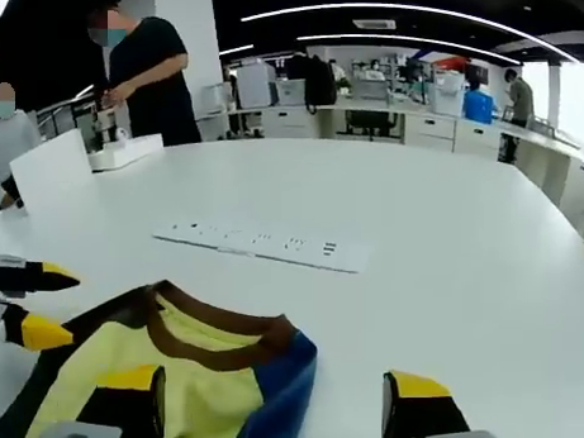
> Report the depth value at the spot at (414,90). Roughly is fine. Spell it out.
Four hundred fifty-five centimetres
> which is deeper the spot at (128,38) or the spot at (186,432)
The spot at (128,38)
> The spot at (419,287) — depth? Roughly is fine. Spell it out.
Twenty-four centimetres
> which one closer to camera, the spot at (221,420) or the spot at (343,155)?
The spot at (221,420)
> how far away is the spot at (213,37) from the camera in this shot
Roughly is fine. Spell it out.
Two hundred sixty-three centimetres
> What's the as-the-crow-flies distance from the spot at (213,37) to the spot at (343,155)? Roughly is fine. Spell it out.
Three hundred five centimetres
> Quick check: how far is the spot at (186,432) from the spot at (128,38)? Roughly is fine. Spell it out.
One hundred forty-seven centimetres
